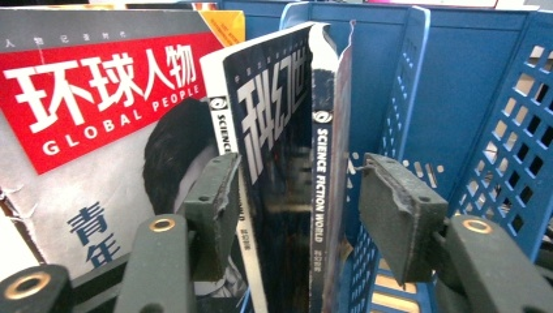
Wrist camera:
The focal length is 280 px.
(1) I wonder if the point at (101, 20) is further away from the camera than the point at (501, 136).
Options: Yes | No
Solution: No
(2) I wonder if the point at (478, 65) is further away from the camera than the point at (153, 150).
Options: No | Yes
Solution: Yes
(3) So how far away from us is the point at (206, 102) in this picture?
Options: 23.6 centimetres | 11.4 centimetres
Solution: 23.6 centimetres
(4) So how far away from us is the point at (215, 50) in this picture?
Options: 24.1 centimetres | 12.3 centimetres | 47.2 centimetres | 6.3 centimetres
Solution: 24.1 centimetres
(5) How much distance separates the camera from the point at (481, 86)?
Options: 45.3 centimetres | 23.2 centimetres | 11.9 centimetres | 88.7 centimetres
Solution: 23.2 centimetres
